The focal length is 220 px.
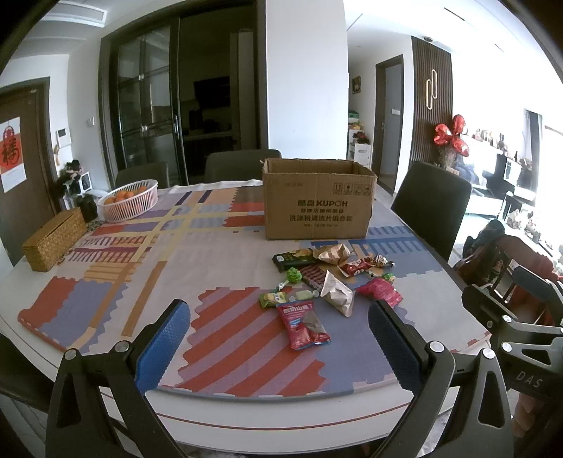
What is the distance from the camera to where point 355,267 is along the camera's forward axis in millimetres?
367

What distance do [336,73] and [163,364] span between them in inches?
69.73

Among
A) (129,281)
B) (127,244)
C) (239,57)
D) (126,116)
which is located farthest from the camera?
(126,116)

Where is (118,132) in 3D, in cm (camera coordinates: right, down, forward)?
(-151.4, -100.5, 142.8)

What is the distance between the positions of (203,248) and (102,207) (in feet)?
1.560

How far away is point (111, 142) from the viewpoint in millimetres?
1453

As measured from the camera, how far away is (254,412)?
18.3 centimetres

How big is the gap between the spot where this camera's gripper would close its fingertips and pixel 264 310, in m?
0.199

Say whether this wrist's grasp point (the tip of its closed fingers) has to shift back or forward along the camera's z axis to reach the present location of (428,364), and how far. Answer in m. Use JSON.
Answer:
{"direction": "back", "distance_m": 0.077}

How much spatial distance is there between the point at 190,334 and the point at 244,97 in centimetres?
175.5

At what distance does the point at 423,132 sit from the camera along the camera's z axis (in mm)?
2020

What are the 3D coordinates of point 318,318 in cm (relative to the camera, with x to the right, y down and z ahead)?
(5.8, 11.6, 29.9)

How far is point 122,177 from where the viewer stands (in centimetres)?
89.8

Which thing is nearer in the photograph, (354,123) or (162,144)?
(162,144)

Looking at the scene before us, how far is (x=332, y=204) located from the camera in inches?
16.95

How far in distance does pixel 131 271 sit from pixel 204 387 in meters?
0.313

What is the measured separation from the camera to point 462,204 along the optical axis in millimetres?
599

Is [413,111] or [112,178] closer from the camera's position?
[112,178]

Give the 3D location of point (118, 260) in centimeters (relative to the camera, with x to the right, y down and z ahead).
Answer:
(-38.8, 5.0, 41.8)

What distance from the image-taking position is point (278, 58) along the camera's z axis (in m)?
1.146

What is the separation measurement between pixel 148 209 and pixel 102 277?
14.38 inches

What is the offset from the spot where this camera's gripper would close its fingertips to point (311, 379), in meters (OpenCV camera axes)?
(0.038, 0.130, 0.085)

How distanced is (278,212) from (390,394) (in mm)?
379

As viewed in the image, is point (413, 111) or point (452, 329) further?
point (413, 111)

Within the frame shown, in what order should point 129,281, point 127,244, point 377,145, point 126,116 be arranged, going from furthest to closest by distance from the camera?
1. point 377,145
2. point 126,116
3. point 127,244
4. point 129,281

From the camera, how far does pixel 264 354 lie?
24.9 centimetres

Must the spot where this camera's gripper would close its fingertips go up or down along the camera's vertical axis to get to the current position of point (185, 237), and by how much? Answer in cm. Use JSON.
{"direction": "up", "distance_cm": 3.9}
